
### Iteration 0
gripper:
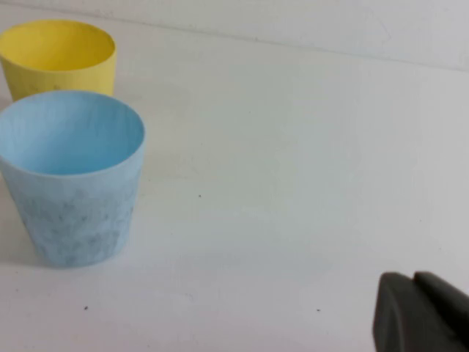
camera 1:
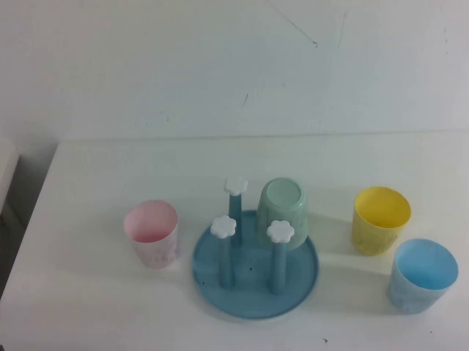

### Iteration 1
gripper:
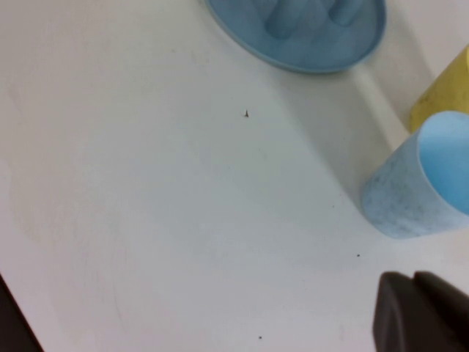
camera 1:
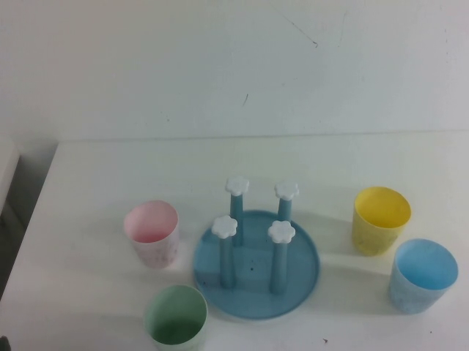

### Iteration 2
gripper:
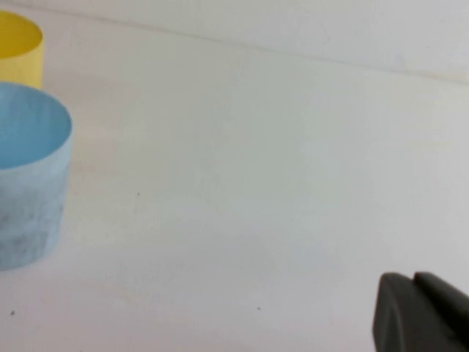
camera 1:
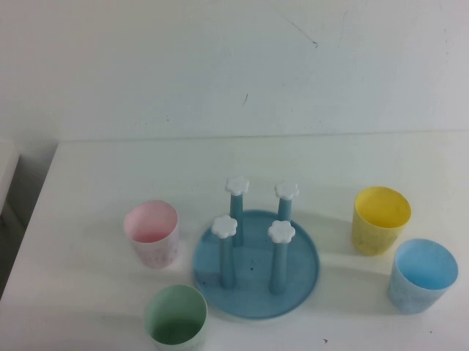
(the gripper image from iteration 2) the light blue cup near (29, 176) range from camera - 20.7 cm
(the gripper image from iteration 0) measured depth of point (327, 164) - 40.3 cm
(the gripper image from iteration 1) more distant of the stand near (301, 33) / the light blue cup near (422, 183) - the stand
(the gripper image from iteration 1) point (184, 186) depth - 32.6 cm
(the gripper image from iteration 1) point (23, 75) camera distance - 32.1 cm
